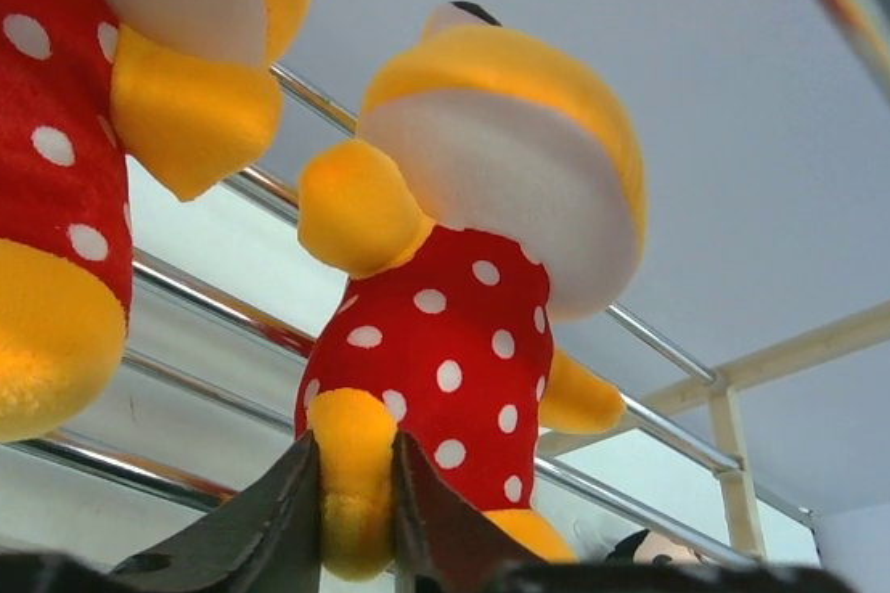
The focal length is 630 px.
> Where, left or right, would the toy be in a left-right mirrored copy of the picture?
right
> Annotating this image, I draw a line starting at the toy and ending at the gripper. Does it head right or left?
right
